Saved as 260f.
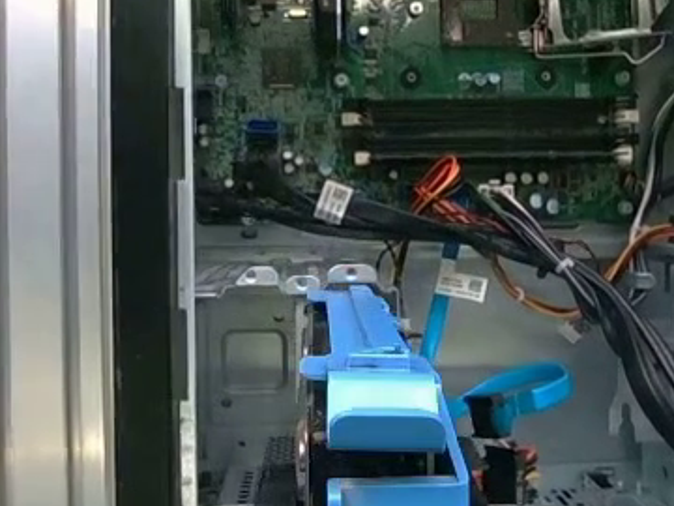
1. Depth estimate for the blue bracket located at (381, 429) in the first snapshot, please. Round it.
12 centimetres.
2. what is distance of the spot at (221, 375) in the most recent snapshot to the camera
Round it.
42 centimetres.
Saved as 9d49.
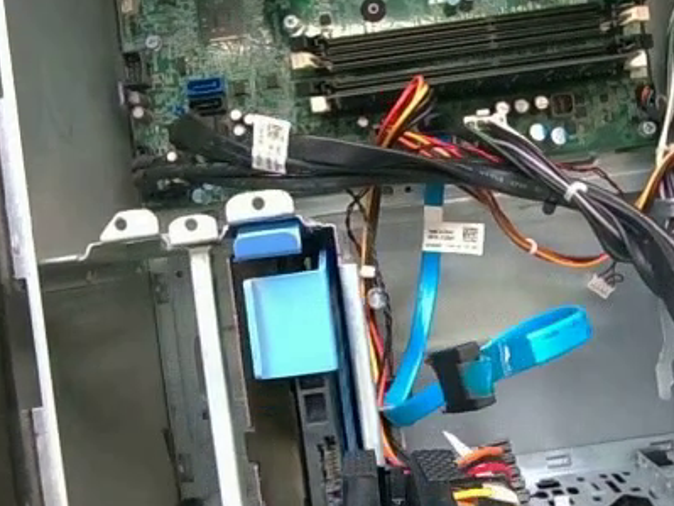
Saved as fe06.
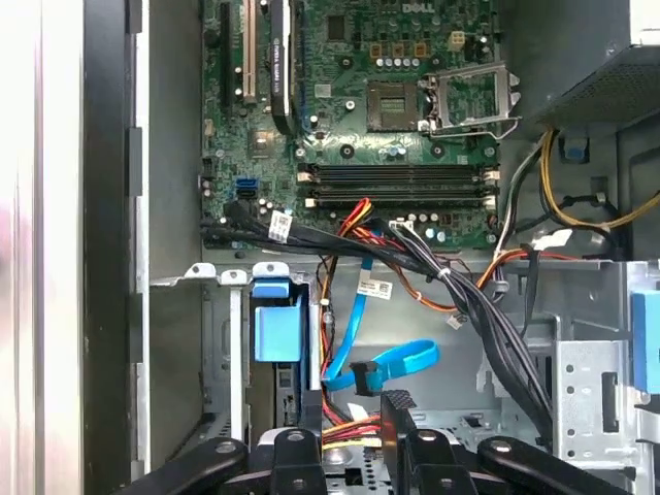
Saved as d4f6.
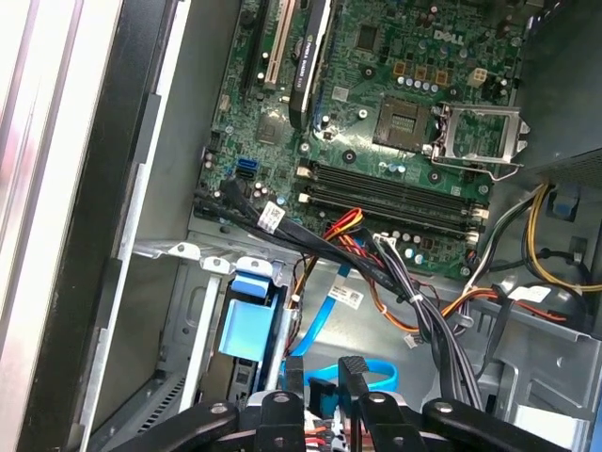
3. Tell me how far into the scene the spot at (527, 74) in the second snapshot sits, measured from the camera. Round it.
28 centimetres.
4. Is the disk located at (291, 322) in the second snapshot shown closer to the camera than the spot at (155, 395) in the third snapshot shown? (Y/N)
Y.
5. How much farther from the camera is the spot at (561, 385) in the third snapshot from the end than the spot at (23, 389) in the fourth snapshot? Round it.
17 centimetres.
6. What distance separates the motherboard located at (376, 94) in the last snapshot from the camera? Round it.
32 centimetres.
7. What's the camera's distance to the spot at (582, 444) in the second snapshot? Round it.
33 centimetres.
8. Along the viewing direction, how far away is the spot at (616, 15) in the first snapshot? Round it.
41 centimetres.
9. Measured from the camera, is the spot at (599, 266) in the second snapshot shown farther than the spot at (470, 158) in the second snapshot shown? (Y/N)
Y.
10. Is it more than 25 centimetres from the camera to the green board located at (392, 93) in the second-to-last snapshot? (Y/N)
Y.
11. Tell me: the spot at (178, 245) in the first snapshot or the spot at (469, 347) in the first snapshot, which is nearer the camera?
The spot at (178, 245) in the first snapshot.
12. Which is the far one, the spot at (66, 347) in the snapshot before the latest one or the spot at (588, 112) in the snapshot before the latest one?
The spot at (66, 347) in the snapshot before the latest one.
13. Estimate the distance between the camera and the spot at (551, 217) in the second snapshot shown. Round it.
32 centimetres.
